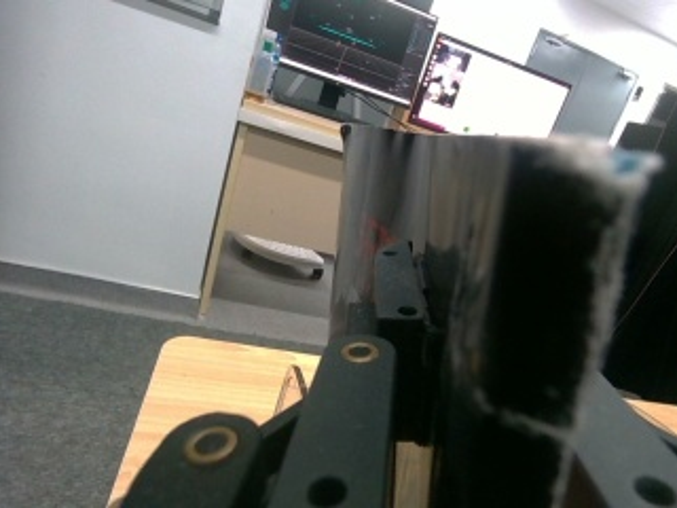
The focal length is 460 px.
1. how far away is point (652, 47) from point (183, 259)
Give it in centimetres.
~339.8 cm
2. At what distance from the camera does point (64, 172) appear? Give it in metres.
The camera is 1.426 m from point (64, 172).
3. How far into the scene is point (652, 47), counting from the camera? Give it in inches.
It's about 118.3 in away.
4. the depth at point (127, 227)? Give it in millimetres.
The depth is 1506 mm.
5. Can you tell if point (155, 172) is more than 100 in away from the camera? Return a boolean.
false
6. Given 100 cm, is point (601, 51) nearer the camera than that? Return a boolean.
false
